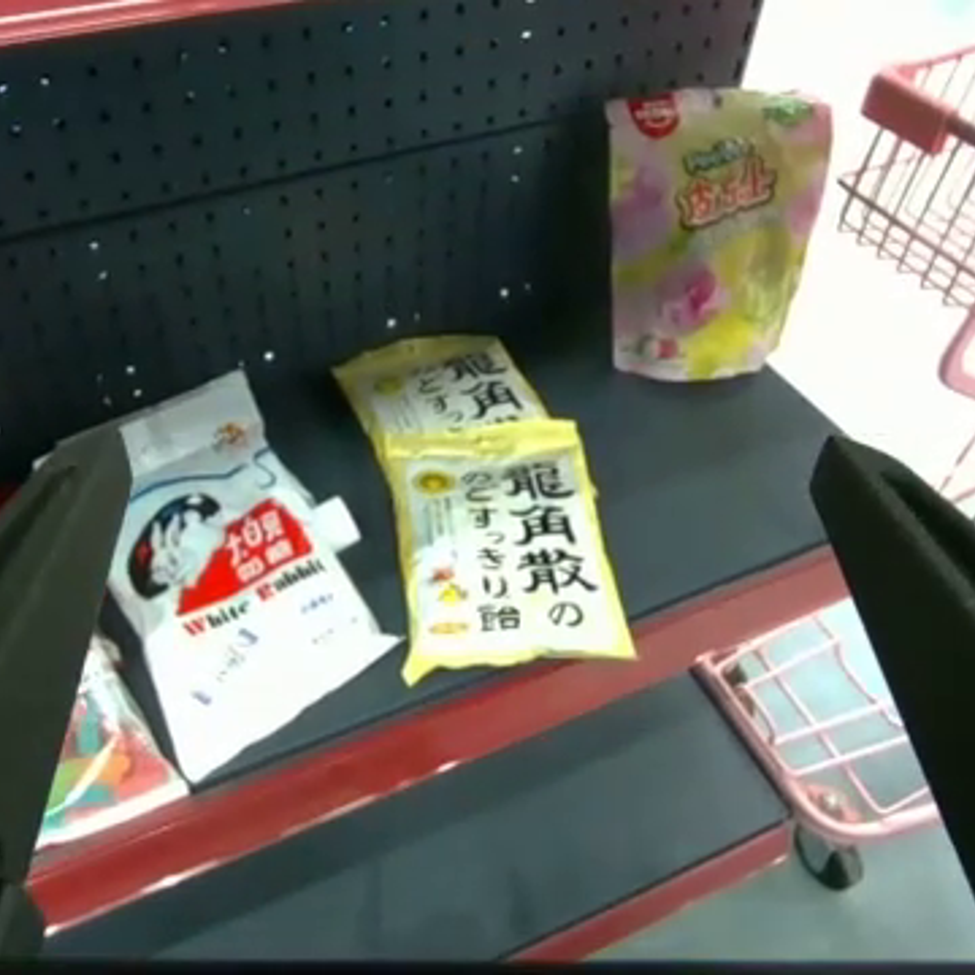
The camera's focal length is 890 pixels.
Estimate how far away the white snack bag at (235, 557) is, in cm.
51.0
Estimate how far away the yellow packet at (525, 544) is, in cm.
54.7
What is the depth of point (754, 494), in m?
0.605
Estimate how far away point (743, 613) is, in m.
0.565
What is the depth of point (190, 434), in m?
0.559
